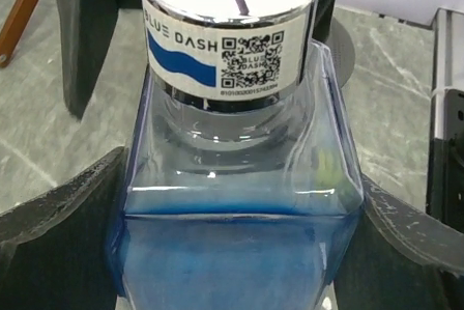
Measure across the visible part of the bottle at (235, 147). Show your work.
Physical size ~ 5.7 cm
Edges: (134, 136), (357, 162)
Size in the image = sqrt((357 - 134)**2 + (162 - 136)**2) = 225 px
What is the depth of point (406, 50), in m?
0.595
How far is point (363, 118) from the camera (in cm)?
49.7
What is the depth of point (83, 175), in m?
0.115
